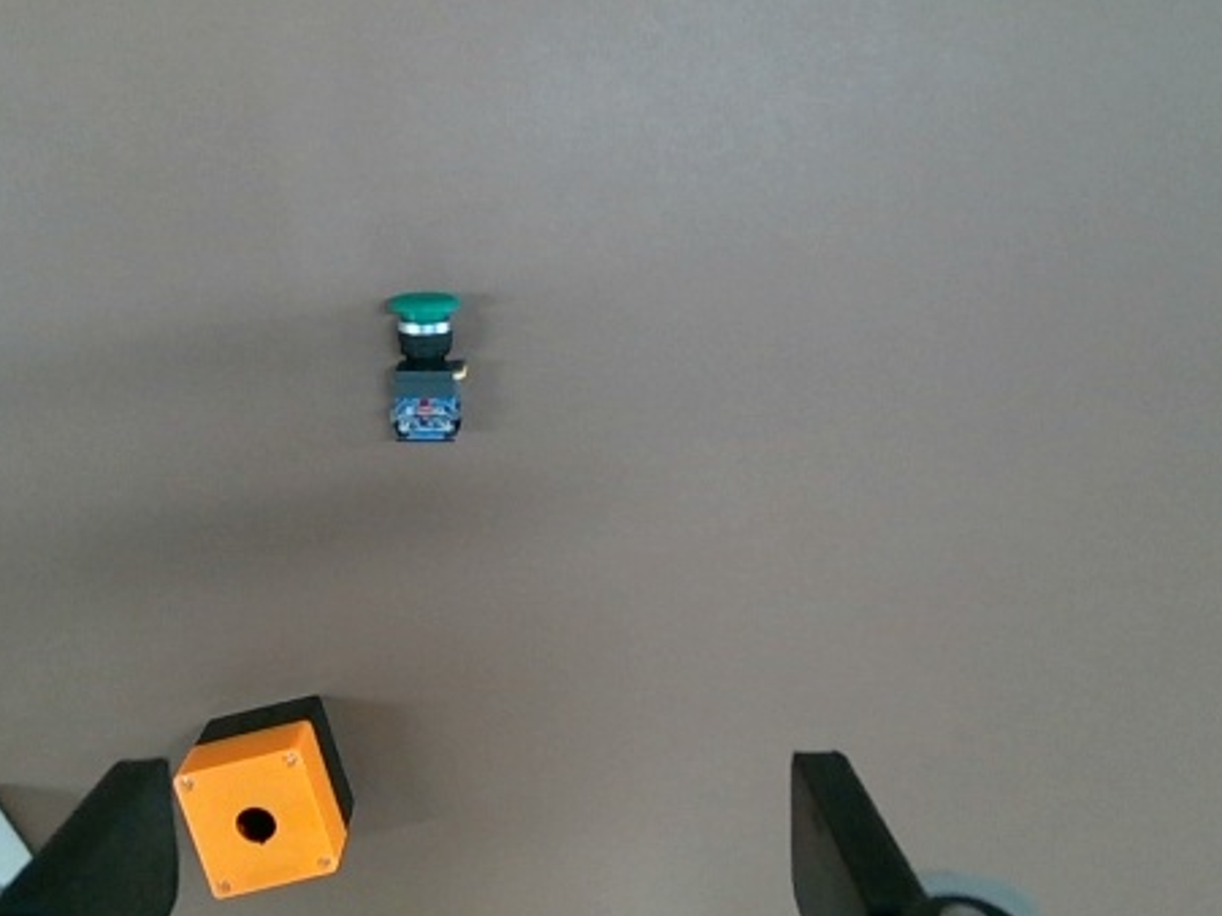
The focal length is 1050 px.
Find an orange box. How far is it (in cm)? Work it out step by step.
Pixel: (261, 787)
Endpoints: (243, 715), (285, 880)
Apparent size = sqrt((285 - 243)**2 + (880 - 715)**2) = 170 px
True size ~ 9.6 cm
Depth = focal length * true size / apparent size = 1050 * 9.6 / 170 = 59.3 cm
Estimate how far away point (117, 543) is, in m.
0.613
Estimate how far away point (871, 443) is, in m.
0.608
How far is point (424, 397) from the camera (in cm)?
56.7
